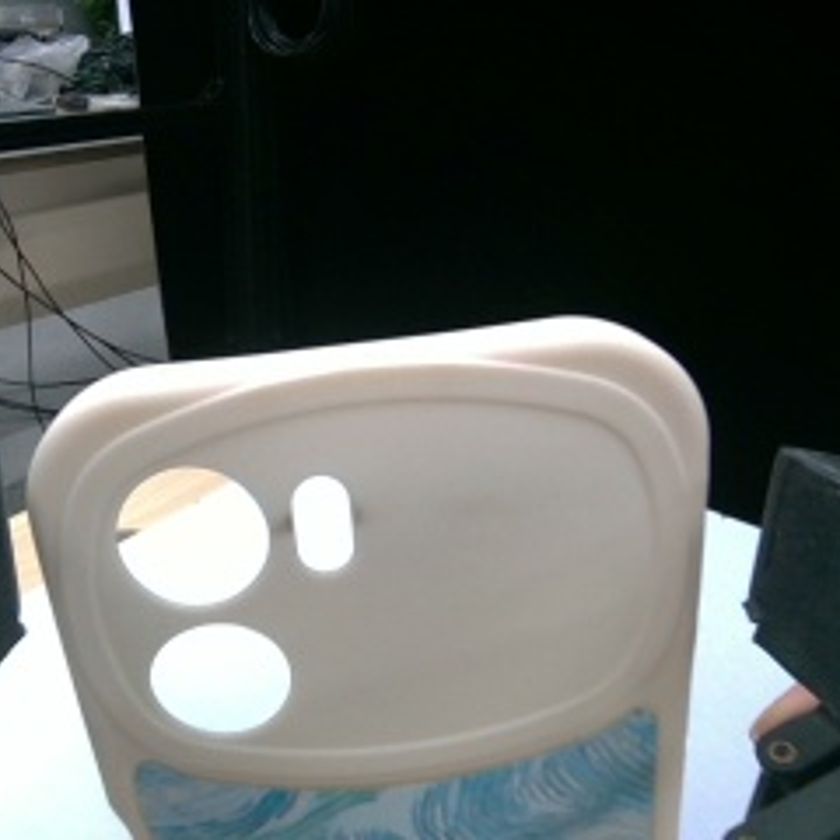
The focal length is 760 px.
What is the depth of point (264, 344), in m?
1.471
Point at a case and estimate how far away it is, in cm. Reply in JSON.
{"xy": [376, 579], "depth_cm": 8.2}
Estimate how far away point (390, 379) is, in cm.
7.6
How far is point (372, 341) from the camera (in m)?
1.358
